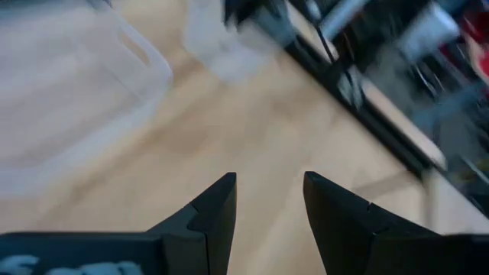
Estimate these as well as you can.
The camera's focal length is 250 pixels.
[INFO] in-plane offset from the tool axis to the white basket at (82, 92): Left: 8.3 in, then up: 0.2 in
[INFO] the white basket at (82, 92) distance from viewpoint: 11.8 in
